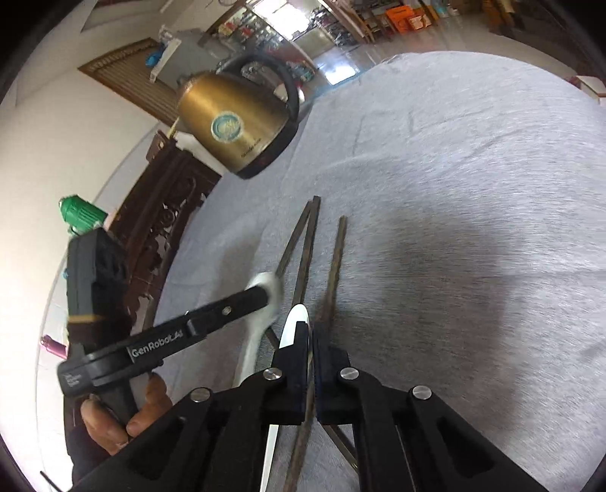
<question>In this image, is the spot at (453,336) over 4 cm away from the camera?
(A) No
(B) Yes</question>
<answer>B</answer>
<question>Tell me how far into the scene the spot at (112,270) sits, measured from the camera.
(A) 7.6 cm
(B) 16.2 cm</question>
<answer>B</answer>
<question>which is nearer, the spot at (447,432) or the spot at (172,221)
(A) the spot at (172,221)
(B) the spot at (447,432)</question>
<answer>B</answer>
<question>Give me the depth of the spot at (342,173).
(A) 21.7 cm
(B) 7.4 cm
(C) 37.0 cm
(D) 12.7 cm</question>
<answer>A</answer>
<question>Which object has the greater depth, the spot at (234,151) or the spot at (384,164)?
(A) the spot at (384,164)
(B) the spot at (234,151)</question>
<answer>B</answer>
